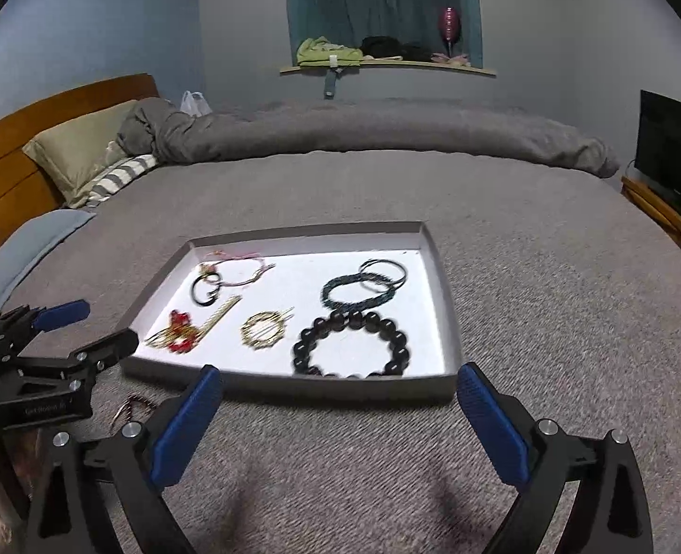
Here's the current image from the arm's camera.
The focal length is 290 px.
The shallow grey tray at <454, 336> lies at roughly 18.7 centimeters from the camera.
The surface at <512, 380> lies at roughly 17.3 centimeters from the camera.
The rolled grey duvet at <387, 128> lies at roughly 68.0 centimeters from the camera.
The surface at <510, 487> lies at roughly 11.2 centimeters from the camera.
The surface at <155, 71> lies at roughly 123.2 centimeters from the camera.
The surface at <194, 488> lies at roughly 13.0 centimeters from the camera.
